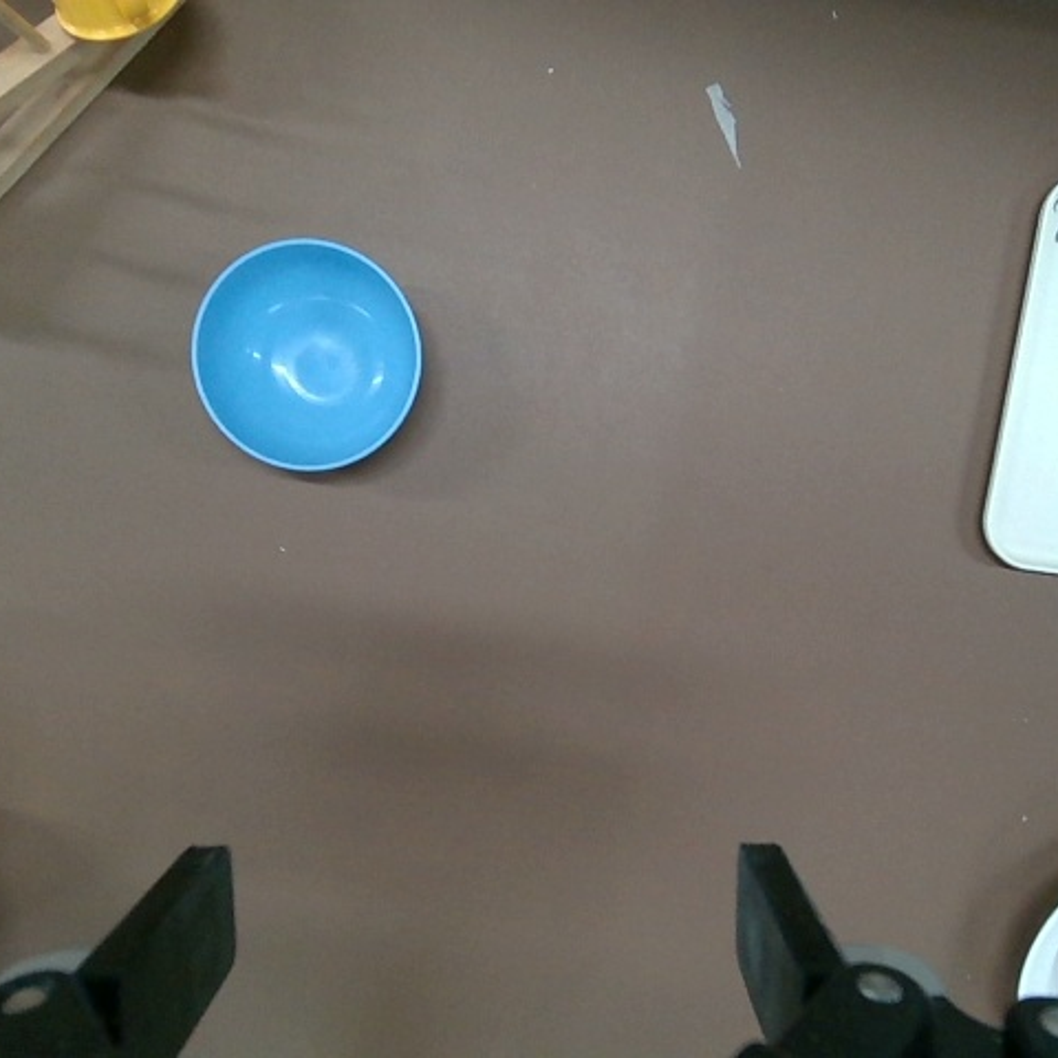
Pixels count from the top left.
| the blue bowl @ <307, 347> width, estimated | 13.3 cm. |
